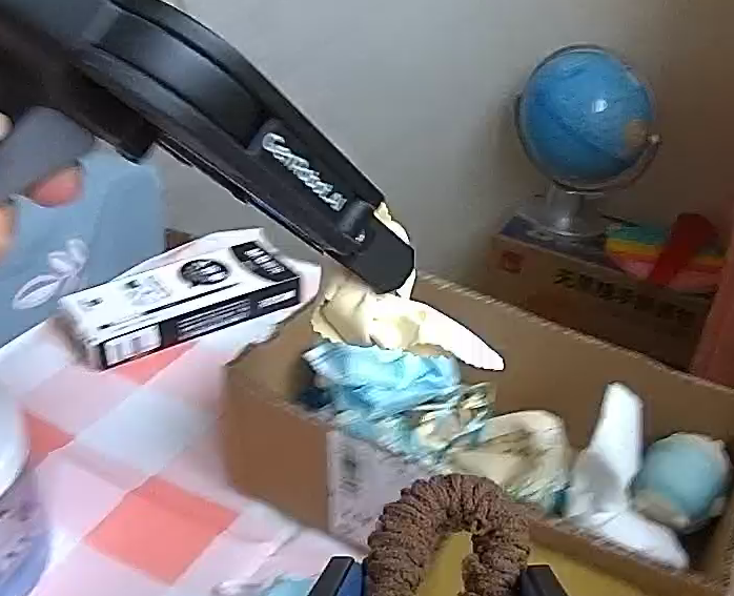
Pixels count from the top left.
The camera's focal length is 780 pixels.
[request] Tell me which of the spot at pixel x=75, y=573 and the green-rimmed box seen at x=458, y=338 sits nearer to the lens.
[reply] Not in the image.
[request] Is there a cardboard box in this image? Write 1 for yes and 0 for no.
[reply] 1
